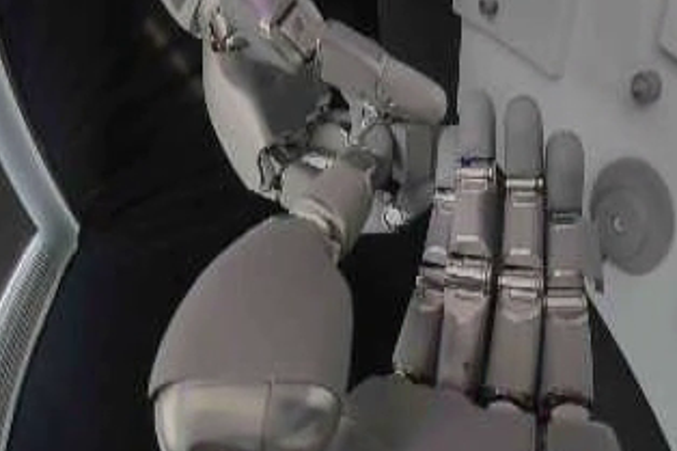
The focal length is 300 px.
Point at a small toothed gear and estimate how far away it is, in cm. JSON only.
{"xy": [632, 219], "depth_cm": 13.6}
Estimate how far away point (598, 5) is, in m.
0.133
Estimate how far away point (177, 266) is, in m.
0.935
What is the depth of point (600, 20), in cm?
13.5
